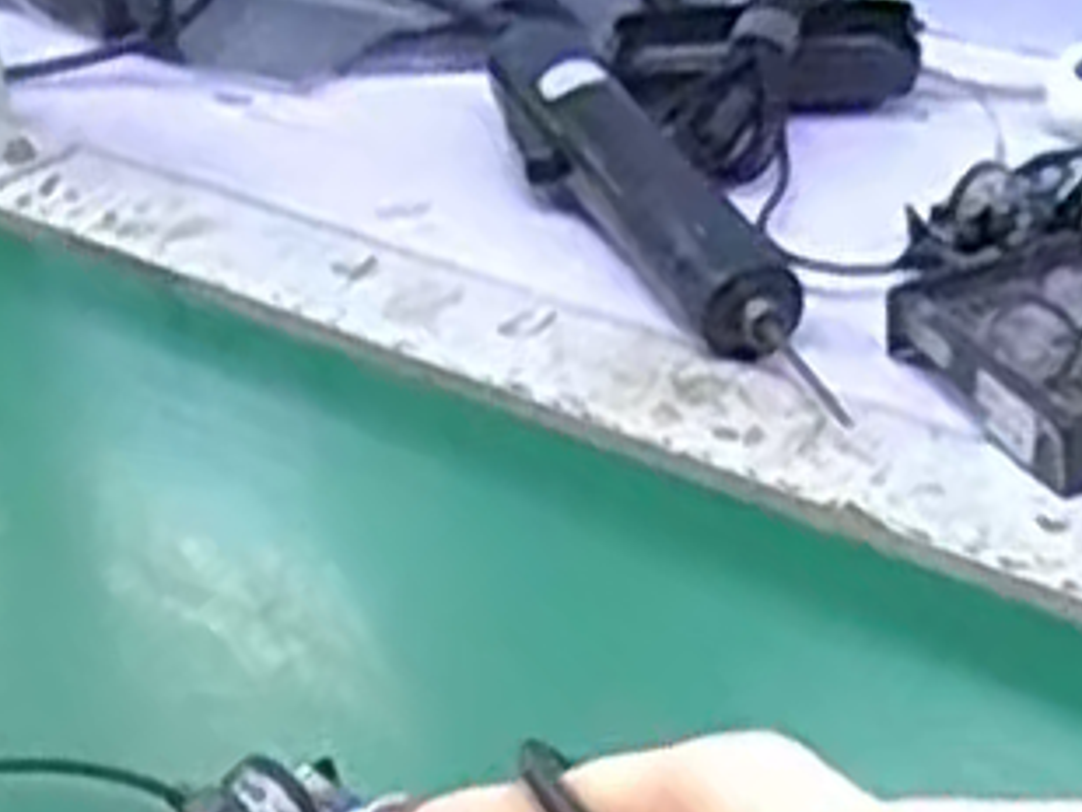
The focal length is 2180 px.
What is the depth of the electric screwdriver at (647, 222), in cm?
70.3
